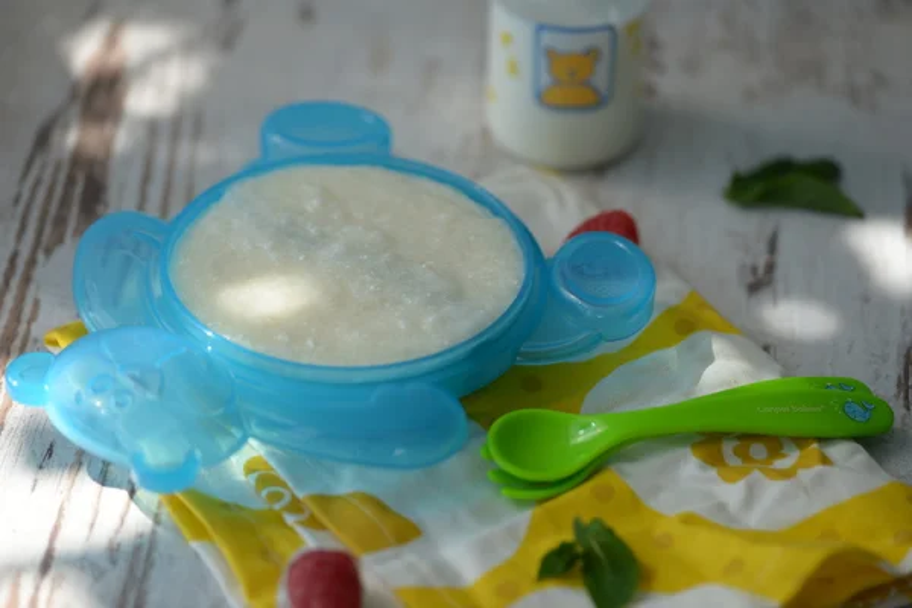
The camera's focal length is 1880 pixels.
[request] how long the raspberry seen at <610, 225> is in m?
[reply] Around 0.022 m long.
[request] I need to know which is larger in reality, the green baby spoon seen at <696, 415> or the green leaf seen at <800, 196>.
[reply] That's the green baby spoon.
[request] How long is it, the mint leaf seen at <792, 187> in m?
[reply] It comes to about 0.053 m.
[request] Quick one: the green baby spoon seen at <696, 415> or the mint leaf seen at <792, 187>, which is farther out from the camera?
[reply] The mint leaf.
